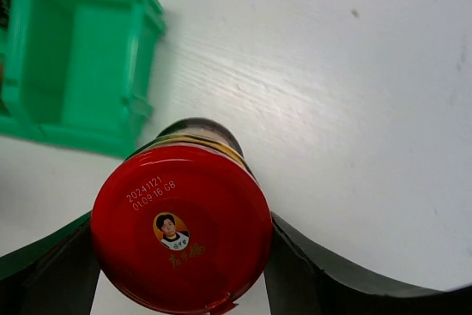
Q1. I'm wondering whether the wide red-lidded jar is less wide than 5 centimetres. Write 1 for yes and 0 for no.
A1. 0

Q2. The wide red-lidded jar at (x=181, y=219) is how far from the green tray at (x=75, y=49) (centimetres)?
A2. 34.5 centimetres

